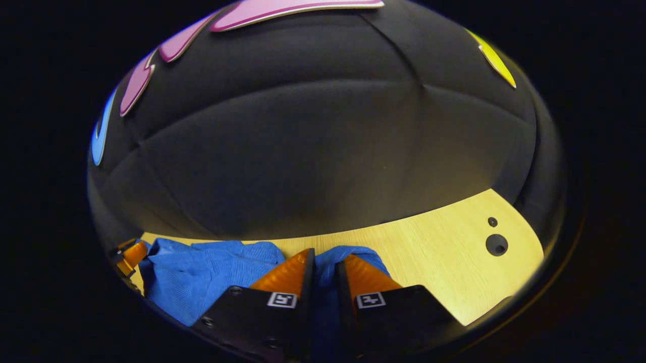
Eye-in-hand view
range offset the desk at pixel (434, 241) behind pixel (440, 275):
0.048 metres.
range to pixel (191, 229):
0.204 metres.
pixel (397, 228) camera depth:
0.216 metres.
